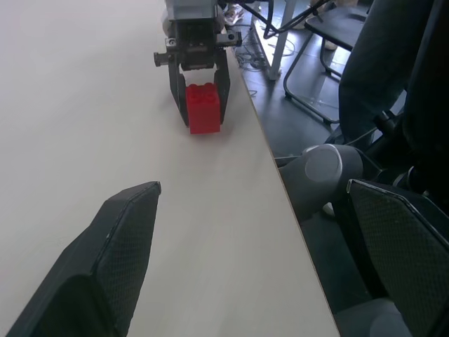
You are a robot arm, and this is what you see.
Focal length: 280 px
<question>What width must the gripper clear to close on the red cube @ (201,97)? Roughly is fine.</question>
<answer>30 mm.</answer>
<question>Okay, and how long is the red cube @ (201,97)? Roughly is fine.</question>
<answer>45 mm.</answer>
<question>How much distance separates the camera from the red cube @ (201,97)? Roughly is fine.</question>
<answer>256 mm.</answer>
